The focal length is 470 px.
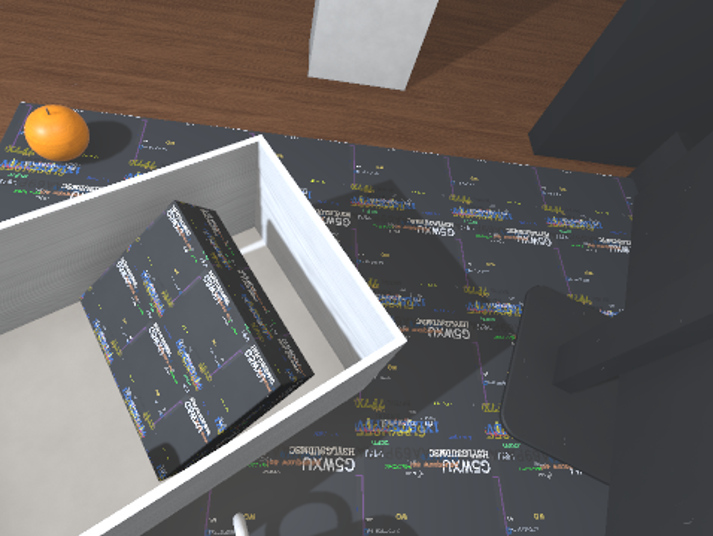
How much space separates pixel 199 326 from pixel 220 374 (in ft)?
0.156

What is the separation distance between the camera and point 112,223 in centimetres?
45.3

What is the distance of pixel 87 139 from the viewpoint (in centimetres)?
59.8

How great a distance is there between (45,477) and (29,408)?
71 mm

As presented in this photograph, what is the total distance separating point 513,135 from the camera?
6.169 feet

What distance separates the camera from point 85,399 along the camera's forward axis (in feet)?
1.594

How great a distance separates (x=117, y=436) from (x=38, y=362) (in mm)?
120

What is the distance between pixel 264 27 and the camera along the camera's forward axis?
6.169 feet

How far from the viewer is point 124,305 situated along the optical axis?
1.512 feet

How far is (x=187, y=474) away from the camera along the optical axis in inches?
12.94

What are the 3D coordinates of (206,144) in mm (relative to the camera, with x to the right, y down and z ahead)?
(-220, -184, 674)

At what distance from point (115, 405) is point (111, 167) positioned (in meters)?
0.320

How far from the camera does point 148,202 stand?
1.503 ft

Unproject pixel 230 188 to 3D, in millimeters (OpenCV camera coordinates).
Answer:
(-142, -90, 520)

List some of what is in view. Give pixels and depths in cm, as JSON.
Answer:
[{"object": "box", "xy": [191, 338], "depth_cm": 42.5}]
